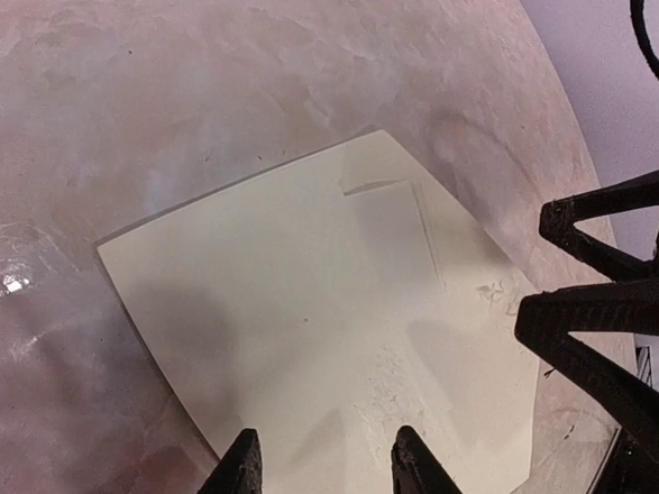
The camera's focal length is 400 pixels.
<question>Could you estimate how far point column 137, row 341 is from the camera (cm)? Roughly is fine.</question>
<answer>Estimated at 11 cm.</answer>
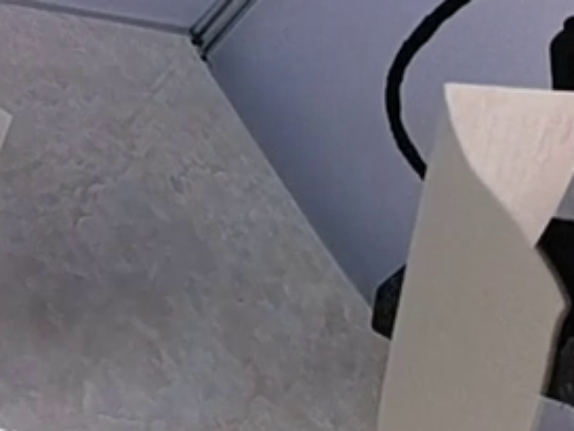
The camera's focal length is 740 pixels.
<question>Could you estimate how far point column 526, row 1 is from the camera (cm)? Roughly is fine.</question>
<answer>Estimated at 77 cm.</answer>
